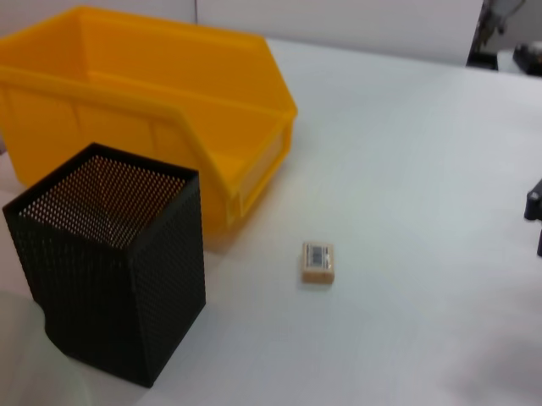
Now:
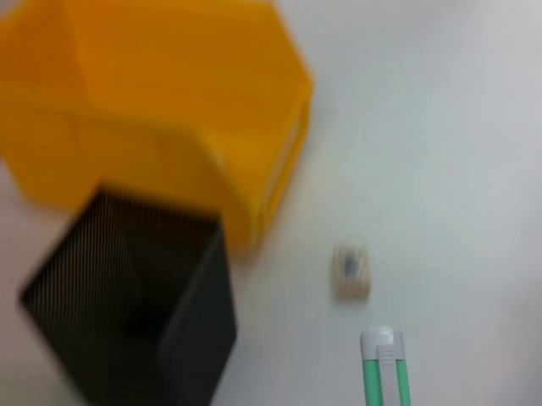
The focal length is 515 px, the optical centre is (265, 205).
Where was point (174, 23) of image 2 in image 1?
[177, 38]
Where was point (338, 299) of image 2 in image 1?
[303, 283]
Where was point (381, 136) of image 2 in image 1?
[356, 159]
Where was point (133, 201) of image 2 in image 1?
[120, 155]
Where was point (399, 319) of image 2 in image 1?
[358, 305]
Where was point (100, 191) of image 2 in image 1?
[91, 145]
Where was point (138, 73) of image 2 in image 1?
[139, 83]
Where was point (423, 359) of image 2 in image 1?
[378, 339]
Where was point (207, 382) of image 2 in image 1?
[170, 336]
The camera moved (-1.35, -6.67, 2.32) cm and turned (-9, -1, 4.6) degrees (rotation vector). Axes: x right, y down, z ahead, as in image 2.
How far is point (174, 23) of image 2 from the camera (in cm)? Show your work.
In image 1: (177, 38)
Lens distortion: small
With the camera's turn undone = (177, 38) rotated by (9, 1, -4.6) degrees = (163, -48)
Shift in y = -48 - 23 = -71 px
Pixels from centre = -48 - 205 = -253 px
Depth = (focal length × move down - pixels from centre × move ahead) / shift = (515 × (-6.67) - (-253) × 2.32) / (-71) = (-3435.05 - (-586.96)) / (-71) = -2848.09 / (-71) = 40.1 cm
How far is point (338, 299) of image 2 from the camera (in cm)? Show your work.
In image 1: (303, 283)
Lens distortion: small
With the camera's turn undone = (303, 283) rotated by (9, 1, -4.6) degrees = (314, 198)
Shift in y = 198 - 299 = -101 px
Pixels from centre = 198 - 205 = -7 px
Depth = (focal length × move down - pixels from centre × move ahead) / shift = (515 × (-6.67) - (-7) × 2.32) / (-101) = (-3435.05 - (-16.24)) / (-101) = -3418.81 / (-101) = 33.8 cm
